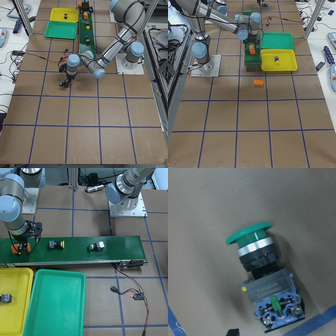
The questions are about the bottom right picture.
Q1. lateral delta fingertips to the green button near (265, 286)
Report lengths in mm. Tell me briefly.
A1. I'd say 25 mm to the left.

